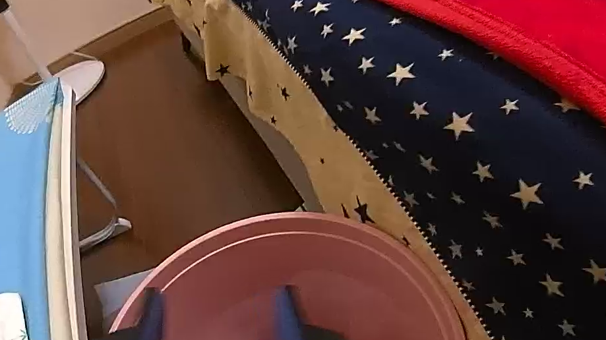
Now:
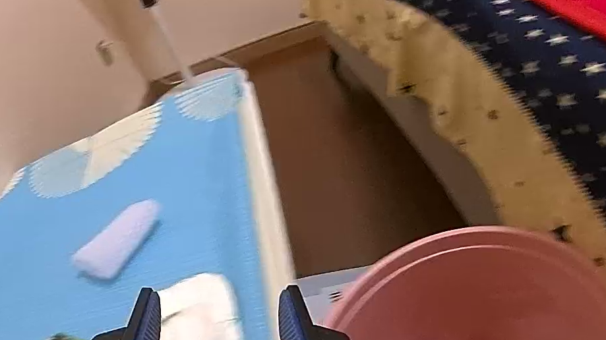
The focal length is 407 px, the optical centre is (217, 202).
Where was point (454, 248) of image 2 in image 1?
[242, 238]
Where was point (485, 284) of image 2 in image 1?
[288, 270]
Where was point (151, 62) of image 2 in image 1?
[11, 66]
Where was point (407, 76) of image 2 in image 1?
[221, 57]
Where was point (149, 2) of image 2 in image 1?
[2, 7]
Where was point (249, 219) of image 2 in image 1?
[40, 235]
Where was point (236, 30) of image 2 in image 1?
[93, 22]
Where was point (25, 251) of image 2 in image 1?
out of view
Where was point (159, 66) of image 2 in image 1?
[20, 69]
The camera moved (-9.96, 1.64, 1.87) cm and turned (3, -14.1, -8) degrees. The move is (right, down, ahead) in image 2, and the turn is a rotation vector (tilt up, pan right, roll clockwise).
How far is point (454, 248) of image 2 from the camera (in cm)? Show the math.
Match in image 1: (242, 238)
Lens distortion: too large to triangulate
Depth ≈ 28.9 cm
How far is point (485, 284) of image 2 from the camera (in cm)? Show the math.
Match in image 1: (288, 270)
Lens distortion: too large to triangulate
Depth ≈ 28.5 cm
